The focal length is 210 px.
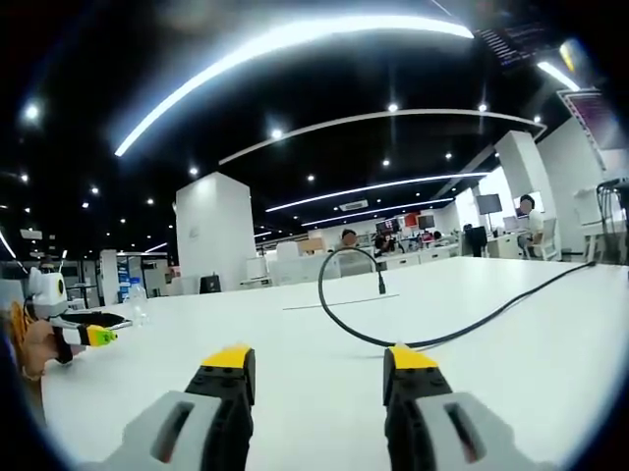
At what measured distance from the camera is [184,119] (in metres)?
1.862

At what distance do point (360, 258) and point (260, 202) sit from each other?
357.2 centimetres

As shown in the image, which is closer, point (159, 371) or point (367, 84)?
point (159, 371)

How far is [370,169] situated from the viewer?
4.370 meters

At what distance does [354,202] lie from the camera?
16.589 feet

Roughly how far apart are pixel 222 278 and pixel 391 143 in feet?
12.258

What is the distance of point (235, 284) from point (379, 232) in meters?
3.611

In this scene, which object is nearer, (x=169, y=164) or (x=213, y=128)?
(x=213, y=128)

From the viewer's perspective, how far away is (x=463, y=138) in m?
3.040

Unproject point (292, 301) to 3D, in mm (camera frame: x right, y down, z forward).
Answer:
(-76, 161, 609)

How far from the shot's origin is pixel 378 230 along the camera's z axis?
4.996 meters

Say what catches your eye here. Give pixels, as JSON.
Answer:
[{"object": "smooth white desk", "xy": [511, 343]}]

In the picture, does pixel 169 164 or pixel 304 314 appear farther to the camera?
pixel 169 164

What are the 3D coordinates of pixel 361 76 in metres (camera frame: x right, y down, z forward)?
(0.517, -2.050, 1.784)

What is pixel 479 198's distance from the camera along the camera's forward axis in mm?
2803

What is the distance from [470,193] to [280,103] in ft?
18.141

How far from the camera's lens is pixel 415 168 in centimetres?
439.5

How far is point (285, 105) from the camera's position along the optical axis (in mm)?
2203
